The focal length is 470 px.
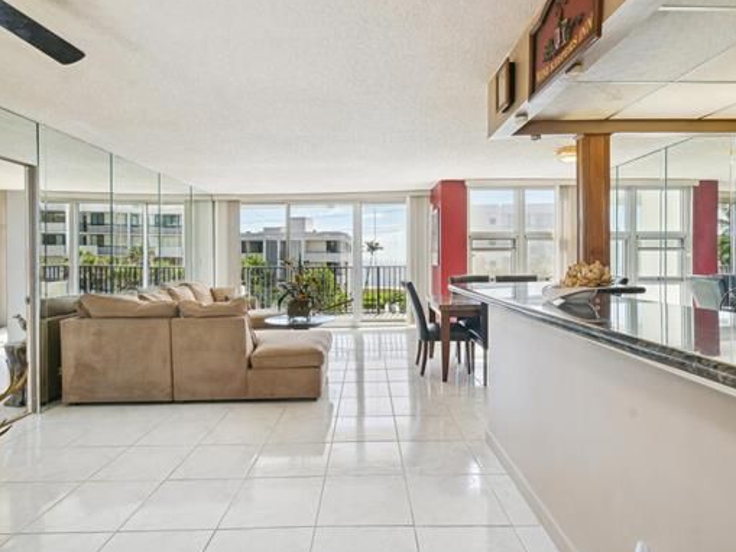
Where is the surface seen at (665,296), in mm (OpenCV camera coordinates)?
(2892, 197, 4570)

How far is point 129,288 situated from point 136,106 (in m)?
2.63

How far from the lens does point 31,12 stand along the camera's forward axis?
2.19 metres

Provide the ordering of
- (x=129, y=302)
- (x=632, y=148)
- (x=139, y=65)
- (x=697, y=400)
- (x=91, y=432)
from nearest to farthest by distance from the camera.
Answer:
(x=697, y=400), (x=139, y=65), (x=91, y=432), (x=129, y=302), (x=632, y=148)

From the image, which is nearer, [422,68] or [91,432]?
[422,68]

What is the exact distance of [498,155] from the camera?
537cm

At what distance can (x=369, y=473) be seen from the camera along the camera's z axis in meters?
2.64

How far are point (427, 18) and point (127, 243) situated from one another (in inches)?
179

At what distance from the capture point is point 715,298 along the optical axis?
14.6 ft

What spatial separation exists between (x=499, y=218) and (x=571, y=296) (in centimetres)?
555

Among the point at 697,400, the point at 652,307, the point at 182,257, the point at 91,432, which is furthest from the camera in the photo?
the point at 182,257

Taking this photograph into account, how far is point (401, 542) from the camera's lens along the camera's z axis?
6.57 feet

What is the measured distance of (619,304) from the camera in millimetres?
1932

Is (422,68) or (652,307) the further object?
(422,68)

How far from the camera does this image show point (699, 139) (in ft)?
12.1

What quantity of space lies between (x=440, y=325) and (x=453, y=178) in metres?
2.88

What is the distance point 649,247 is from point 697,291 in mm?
1310

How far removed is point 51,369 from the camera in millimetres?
4109

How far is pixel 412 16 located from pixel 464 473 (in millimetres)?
2374

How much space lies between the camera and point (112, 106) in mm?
3494

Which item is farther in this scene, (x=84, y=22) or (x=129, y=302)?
(x=129, y=302)

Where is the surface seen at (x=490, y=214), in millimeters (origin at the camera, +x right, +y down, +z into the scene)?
(1954, -988, 7451)

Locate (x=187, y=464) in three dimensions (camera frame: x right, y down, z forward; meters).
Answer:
(-1.06, 1.10, 2.79)
